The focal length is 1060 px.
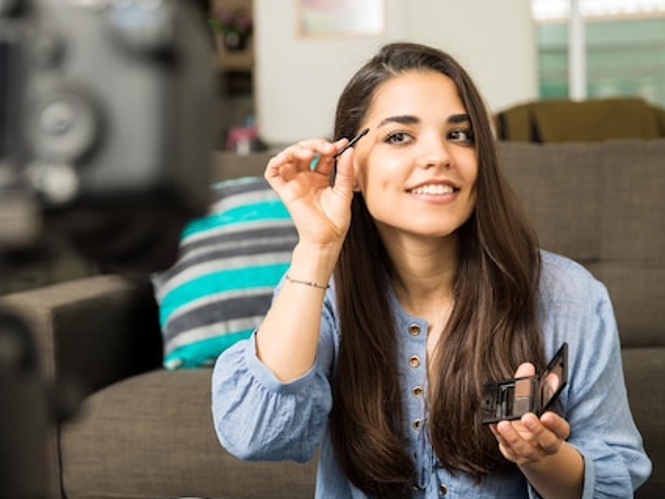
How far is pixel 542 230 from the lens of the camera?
6.91 feet

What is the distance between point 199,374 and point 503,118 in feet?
3.94

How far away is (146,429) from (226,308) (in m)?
0.31

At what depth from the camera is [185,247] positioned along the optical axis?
6.75 feet

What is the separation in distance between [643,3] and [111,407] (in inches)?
180

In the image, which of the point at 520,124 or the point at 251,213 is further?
the point at 520,124

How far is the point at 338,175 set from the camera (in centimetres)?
121

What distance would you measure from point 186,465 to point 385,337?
56 cm

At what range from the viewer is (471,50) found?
5373 millimetres

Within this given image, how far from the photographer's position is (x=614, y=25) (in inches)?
219

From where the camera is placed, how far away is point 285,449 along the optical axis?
4.04ft

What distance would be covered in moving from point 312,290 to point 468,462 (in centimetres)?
29

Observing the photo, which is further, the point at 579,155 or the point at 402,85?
the point at 579,155

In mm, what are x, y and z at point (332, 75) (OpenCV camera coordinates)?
(-1, -920, 5624)

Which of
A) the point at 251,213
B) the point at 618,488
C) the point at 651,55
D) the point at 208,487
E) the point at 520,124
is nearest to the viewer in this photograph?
the point at 618,488

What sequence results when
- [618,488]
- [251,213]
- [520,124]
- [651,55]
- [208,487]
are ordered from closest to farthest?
[618,488] → [208,487] → [251,213] → [520,124] → [651,55]

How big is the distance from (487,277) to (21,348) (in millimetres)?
959

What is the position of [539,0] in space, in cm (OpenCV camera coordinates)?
(107, -128, 553)

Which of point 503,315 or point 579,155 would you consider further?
point 579,155

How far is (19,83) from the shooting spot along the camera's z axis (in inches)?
14.4

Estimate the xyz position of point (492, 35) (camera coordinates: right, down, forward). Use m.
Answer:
(0.80, -1.08, 5.37)

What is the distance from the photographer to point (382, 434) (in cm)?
125

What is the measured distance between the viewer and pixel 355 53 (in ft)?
18.5
